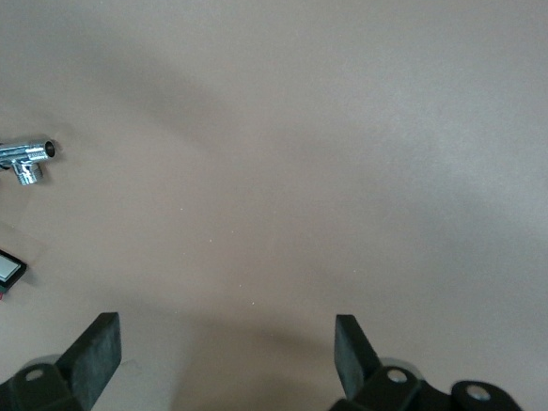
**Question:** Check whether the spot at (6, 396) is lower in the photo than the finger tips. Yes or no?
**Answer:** yes

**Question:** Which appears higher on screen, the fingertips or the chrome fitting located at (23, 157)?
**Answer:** the chrome fitting located at (23, 157)

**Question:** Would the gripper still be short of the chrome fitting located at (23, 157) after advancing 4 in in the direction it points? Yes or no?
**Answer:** yes

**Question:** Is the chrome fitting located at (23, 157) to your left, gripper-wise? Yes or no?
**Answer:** yes

